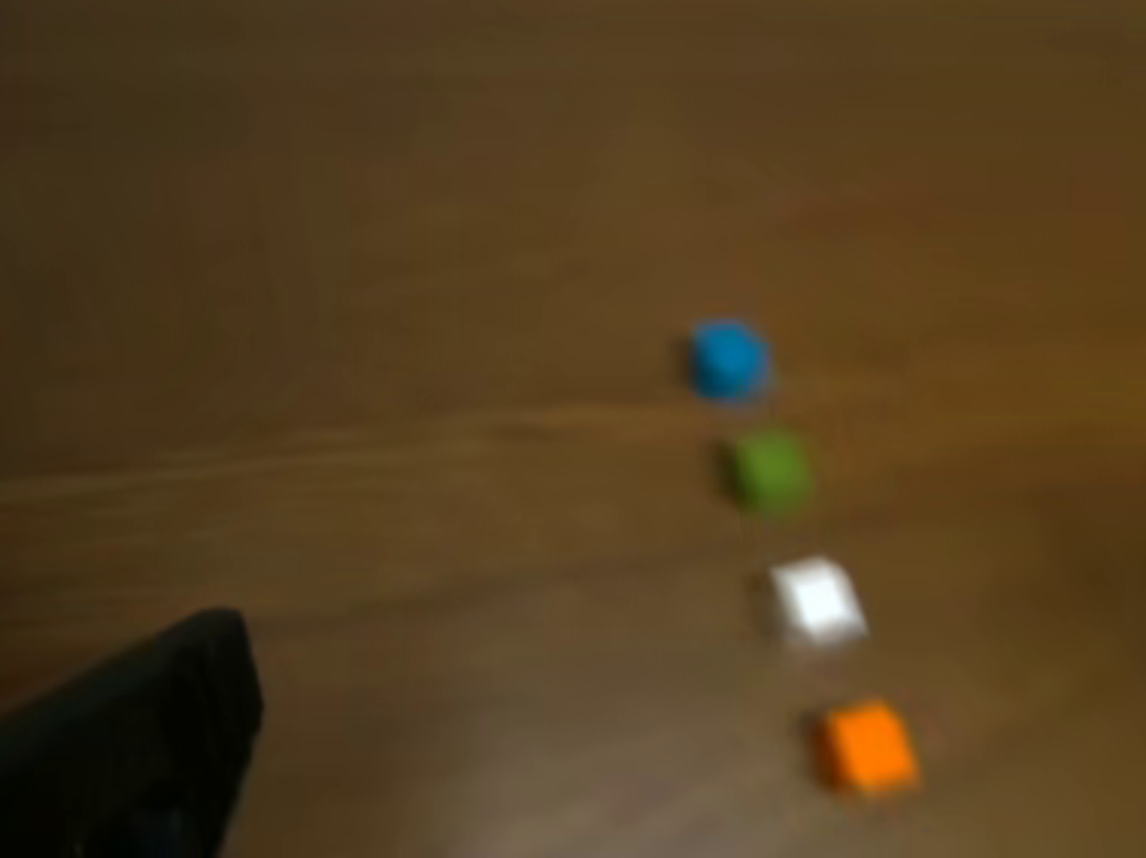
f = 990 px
Q1. With x increasing rightward, is the step dx from the orange cube at (868, 750) to the image centre positive?
A1. No.

Q2. Moving sideways, through which edge could the white cube at (820, 616) leave the frame only after the longer trip: left or right?
A2. Left.

Q3. If detections are sorted by top-left-origin y in descending order, which comes first, the white cube at (820, 616) or the green cube at (768, 453)?
A3. The white cube.

Q4. Pulling the green cube at (768, 453) toward the side edge of the photo it's farthest from: left or right?
A4. Left.

